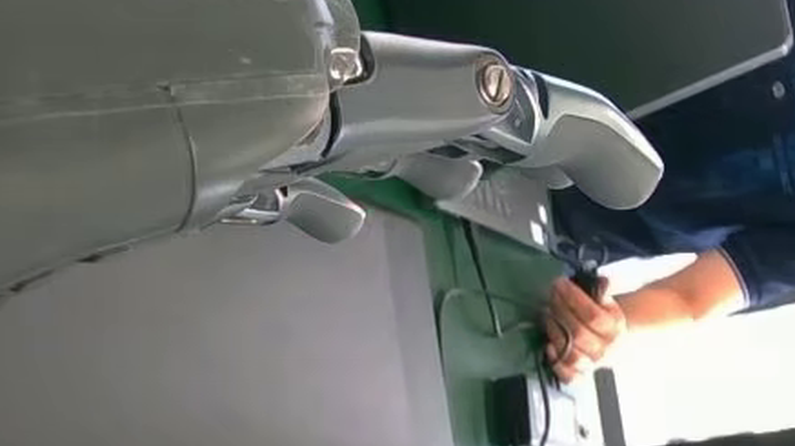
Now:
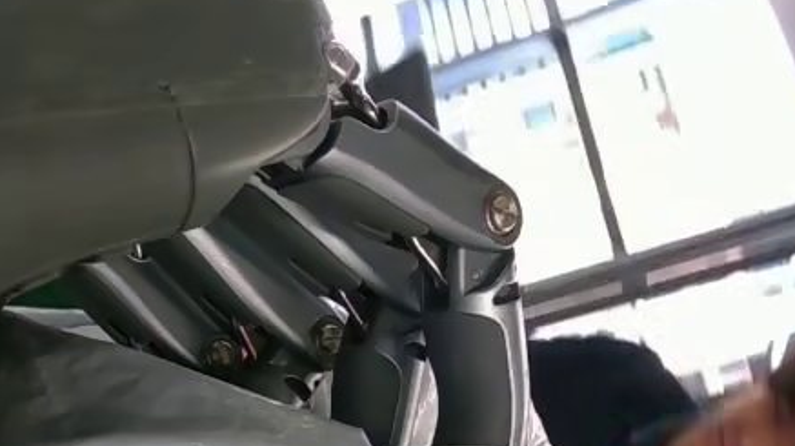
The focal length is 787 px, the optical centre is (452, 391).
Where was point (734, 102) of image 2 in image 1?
out of view
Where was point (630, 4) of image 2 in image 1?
out of view
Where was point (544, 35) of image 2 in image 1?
out of view
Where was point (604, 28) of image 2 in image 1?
out of view
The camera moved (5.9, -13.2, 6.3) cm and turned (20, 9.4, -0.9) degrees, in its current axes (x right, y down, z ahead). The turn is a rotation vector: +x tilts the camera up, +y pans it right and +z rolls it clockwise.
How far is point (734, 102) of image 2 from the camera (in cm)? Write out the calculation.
In image 1: out of view, so can't triangulate
Estimated depth ≈ 311.9 cm
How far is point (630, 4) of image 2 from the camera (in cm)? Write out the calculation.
In image 1: out of view, so can't triangulate
Estimated depth ≈ 335.2 cm
